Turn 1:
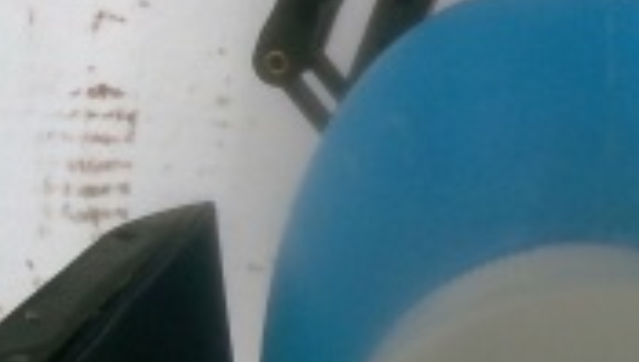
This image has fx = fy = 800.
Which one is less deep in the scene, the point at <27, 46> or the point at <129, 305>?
The point at <129, 305>.

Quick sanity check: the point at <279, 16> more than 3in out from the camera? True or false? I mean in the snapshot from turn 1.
True.

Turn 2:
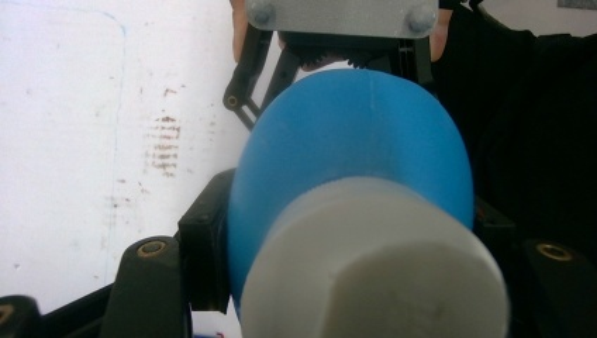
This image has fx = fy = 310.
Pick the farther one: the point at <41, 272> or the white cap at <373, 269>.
The point at <41, 272>.

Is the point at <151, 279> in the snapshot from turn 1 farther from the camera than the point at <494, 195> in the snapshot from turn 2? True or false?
False.

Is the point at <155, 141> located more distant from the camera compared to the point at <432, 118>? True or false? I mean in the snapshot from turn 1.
True.

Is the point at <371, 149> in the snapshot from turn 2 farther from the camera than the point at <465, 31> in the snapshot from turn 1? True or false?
False.

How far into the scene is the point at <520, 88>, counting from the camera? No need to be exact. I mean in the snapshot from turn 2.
About 16in.

